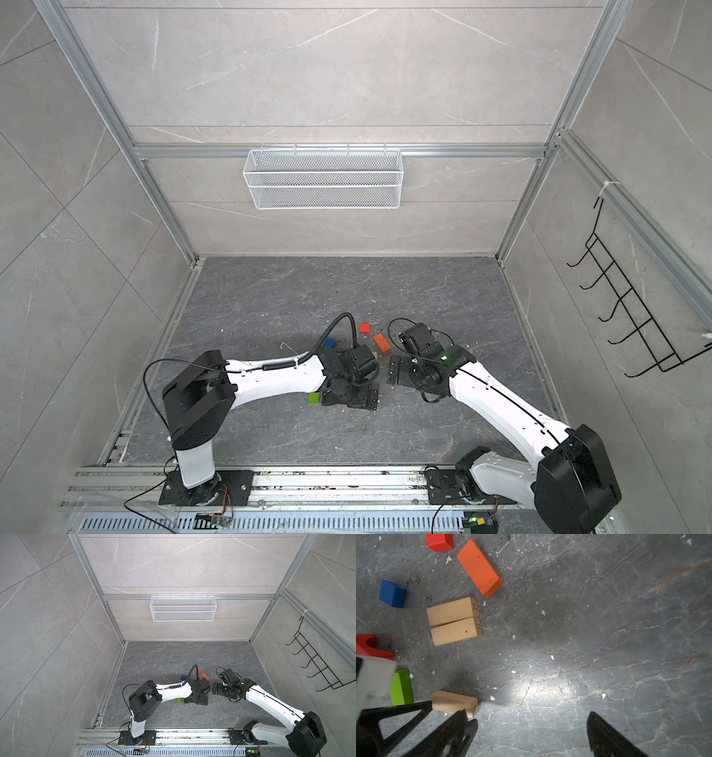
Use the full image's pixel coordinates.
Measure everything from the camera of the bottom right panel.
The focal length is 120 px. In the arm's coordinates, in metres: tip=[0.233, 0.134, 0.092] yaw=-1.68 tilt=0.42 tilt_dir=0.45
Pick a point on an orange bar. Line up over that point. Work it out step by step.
Orange bar: at (479, 567)
Spot straight below the gripper: (538, 677)
Gap right in the picture ≈ -0.073 m
Gap up in the picture ≈ 0.135 m
Picture right, in the arm's axes = (cos(yaw), sin(yaw)) = (cos(-1.68), sin(-1.68)) = (-0.109, -0.994)
Picture up, in the arm's axes = (-sin(yaw), cos(yaw)) = (0.994, -0.109)
Move = gap right * picture right + gap up * picture up = -0.073 * (-0.109, -0.994) + 0.135 * (0.994, -0.109) = (0.142, 0.058) m
Goal = tip + move = (0.233, 0.134) + (0.142, 0.058) = (0.375, 0.192) m
Length of the move = sqrt(0.142^2 + 0.058^2) = 0.153 m
Lined up already (within 0.02 m)? 0.153 >= 0.02, so no
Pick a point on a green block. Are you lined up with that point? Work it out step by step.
Green block: at (401, 687)
Spot straight below the gripper: (538, 677)
Gap right in the picture ≈ -0.232 m
Gap up in the picture ≈ -0.028 m
Picture right, in the arm's axes = (cos(yaw), sin(yaw)) = (cos(-1.68), sin(-1.68)) = (-0.109, -0.994)
Picture up, in the arm's axes = (-sin(yaw), cos(yaw)) = (0.994, -0.109)
Move = gap right * picture right + gap up * picture up = -0.232 * (-0.109, -0.994) + (-0.028) * (0.994, -0.109) = (-0.003, 0.234) m
Goal = tip + move = (0.233, 0.134) + (-0.003, 0.234) = (0.230, 0.368) m
Length of the move = sqrt((-0.003)^2 + 0.234^2) = 0.234 m
Lined up (within 0.02 m)? 0.234 >= 0.02, so no
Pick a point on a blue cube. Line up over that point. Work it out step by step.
Blue cube: at (392, 594)
Spot straight below the gripper: (538, 677)
Gap right in the picture ≈ -0.222 m
Gap up in the picture ≈ 0.114 m
Picture right, in the arm's axes = (cos(yaw), sin(yaw)) = (cos(-1.68), sin(-1.68)) = (-0.109, -0.994)
Picture up, in the arm's axes = (-sin(yaw), cos(yaw)) = (0.994, -0.109)
Move = gap right * picture right + gap up * picture up = -0.222 * (-0.109, -0.994) + 0.114 * (0.994, -0.109) = (0.138, 0.208) m
Goal = tip + move = (0.233, 0.134) + (0.138, 0.208) = (0.371, 0.342) m
Length of the move = sqrt(0.138^2 + 0.208^2) = 0.250 m
Lined up already (within 0.02 m)? 0.250 >= 0.02, so no
